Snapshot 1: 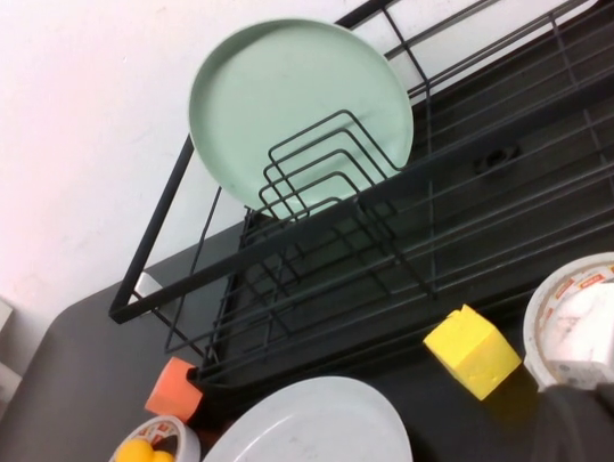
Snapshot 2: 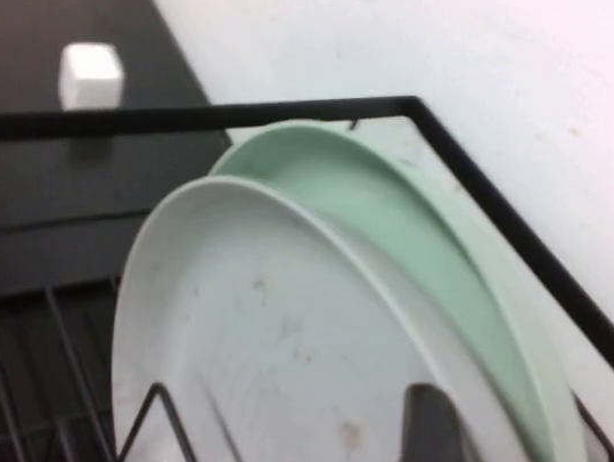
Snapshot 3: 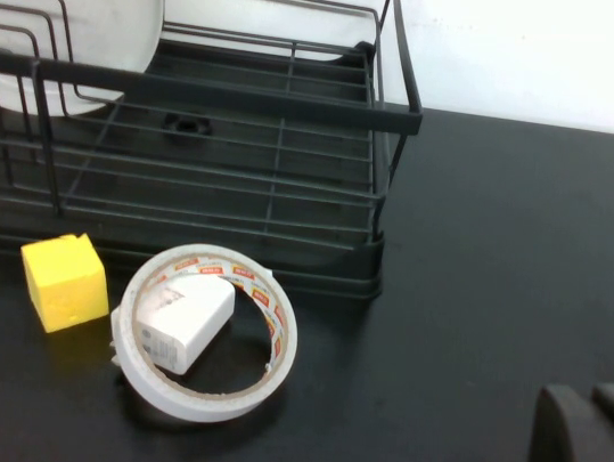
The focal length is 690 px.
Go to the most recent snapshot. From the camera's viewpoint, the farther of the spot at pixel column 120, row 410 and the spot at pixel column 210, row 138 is the spot at pixel column 210, row 138.
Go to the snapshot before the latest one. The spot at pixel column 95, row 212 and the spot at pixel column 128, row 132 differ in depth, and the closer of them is the spot at pixel column 128, row 132.
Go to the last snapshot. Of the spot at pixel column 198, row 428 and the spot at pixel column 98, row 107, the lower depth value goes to the spot at pixel column 198, row 428.
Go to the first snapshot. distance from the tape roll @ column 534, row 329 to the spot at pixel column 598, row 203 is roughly 135 mm
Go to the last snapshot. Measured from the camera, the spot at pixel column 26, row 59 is 361 mm away.
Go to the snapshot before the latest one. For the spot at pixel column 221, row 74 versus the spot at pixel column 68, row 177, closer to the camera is the spot at pixel column 68, row 177.
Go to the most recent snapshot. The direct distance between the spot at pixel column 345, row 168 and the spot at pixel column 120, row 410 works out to 273 mm.
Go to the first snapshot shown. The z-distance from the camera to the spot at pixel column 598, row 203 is 470 mm.
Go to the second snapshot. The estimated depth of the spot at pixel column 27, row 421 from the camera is 280 mm.
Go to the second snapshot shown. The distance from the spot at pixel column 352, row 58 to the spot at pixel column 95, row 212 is 158 mm.
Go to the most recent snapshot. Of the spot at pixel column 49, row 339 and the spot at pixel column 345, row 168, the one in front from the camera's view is the spot at pixel column 49, row 339.
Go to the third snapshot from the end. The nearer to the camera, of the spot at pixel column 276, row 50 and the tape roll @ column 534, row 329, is the tape roll @ column 534, row 329.
